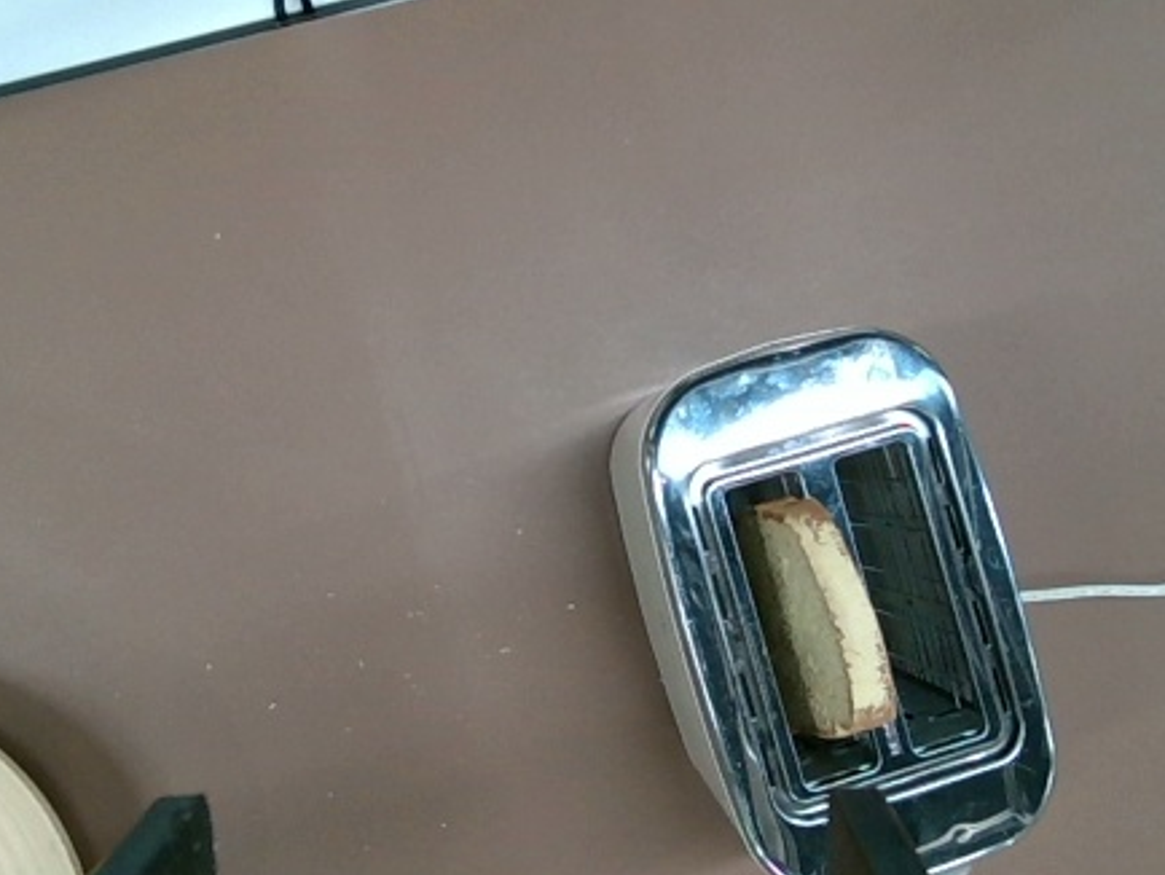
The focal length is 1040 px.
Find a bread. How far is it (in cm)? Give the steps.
Position in the image: (822, 618)
Edge pixels: (785, 498), (852, 739)
Size in pixels = sqrt((852 - 785)^2 + (739 - 498)^2) = 250 px
Real size ≈ 10.4 cm
Depth = focal length * real size / size in pixels = 1040 * 10.4 / 250 = 43.3 cm
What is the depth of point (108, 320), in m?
0.625
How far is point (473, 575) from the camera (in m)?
0.633
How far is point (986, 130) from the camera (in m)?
0.673
